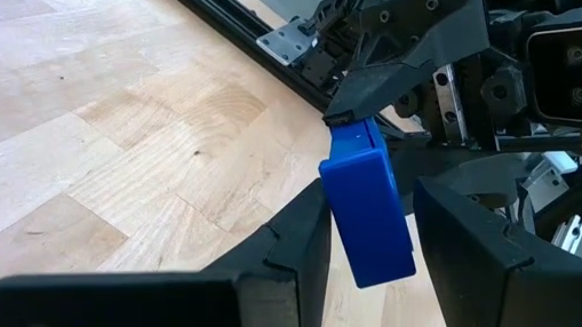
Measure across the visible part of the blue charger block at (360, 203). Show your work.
Real size ≈ 1.6 cm
Edges: (333, 211), (398, 194)
Size in pixels = √((398 - 333)² + (211 - 194)²) = 67 px
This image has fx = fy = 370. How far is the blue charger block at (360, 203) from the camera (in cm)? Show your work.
Distance = focal length × real size / size in pixels = 370 × 1.6 / 67 = 8.8 cm
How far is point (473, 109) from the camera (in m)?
0.179
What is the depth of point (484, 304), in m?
0.066
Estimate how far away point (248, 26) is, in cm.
48.6
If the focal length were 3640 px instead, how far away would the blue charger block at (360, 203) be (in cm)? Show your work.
Distance = focal length × real size / size in pixels = 3640 × 1.6 / 67 = 86.9 cm
